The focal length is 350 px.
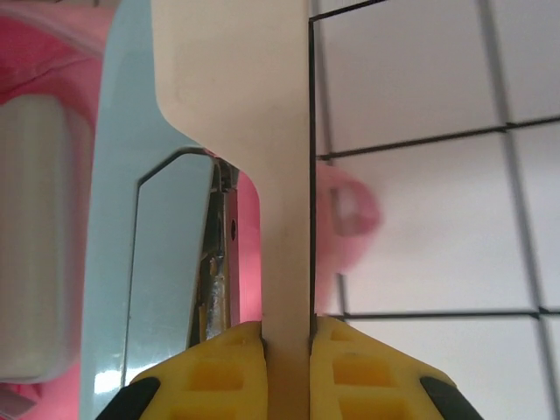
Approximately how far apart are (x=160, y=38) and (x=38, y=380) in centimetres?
21.5

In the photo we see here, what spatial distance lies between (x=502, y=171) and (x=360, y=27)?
0.416ft

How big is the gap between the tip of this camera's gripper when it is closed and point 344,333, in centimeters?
1.9

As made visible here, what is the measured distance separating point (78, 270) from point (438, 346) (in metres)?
0.213

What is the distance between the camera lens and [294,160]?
0.240 ft

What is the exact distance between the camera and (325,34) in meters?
0.233

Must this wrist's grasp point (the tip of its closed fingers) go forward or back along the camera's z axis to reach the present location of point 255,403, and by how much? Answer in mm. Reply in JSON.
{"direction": "back", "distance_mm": 36}

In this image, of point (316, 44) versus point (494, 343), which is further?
point (316, 44)

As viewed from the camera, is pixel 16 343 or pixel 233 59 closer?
pixel 233 59

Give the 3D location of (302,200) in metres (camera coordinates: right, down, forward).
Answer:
(0.005, -0.003, 0.074)

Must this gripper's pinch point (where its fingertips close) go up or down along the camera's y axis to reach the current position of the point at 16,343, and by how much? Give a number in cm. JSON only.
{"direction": "down", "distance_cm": 3.8}

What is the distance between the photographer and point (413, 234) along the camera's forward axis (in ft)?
0.652

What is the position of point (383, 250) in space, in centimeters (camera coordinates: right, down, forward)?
(6.1, 2.2, 20.3)

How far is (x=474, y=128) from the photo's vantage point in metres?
0.195

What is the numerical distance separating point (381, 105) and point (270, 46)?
0.161m

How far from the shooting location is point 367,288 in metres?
0.203

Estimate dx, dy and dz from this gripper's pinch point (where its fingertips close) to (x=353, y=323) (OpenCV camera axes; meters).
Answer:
(0.041, 0.030, 0.111)

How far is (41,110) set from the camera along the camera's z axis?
0.707ft

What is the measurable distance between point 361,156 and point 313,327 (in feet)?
0.498

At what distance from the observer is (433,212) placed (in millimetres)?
197

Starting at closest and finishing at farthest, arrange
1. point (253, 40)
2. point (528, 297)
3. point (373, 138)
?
point (253, 40)
point (528, 297)
point (373, 138)

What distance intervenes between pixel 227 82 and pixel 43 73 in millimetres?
245

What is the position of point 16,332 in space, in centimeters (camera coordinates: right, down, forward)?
(-14.8, 6.7, 19.3)

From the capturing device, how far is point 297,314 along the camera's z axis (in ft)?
0.243

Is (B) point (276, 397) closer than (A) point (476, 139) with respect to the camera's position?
Yes

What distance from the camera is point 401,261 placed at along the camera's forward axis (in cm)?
19.9

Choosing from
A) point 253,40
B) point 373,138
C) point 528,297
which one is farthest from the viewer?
point 373,138
